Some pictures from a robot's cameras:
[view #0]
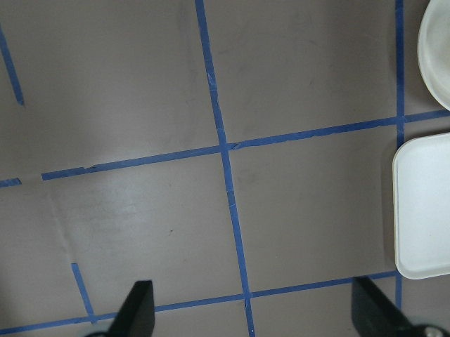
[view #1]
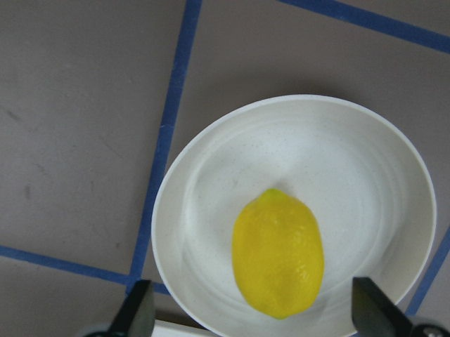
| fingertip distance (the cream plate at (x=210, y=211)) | 9.6 centimeters |
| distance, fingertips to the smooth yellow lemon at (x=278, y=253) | 3.8 centimeters |
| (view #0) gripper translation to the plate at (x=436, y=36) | 24.6 centimeters to the right, 19.9 centimeters up, 25.7 centimeters forward |
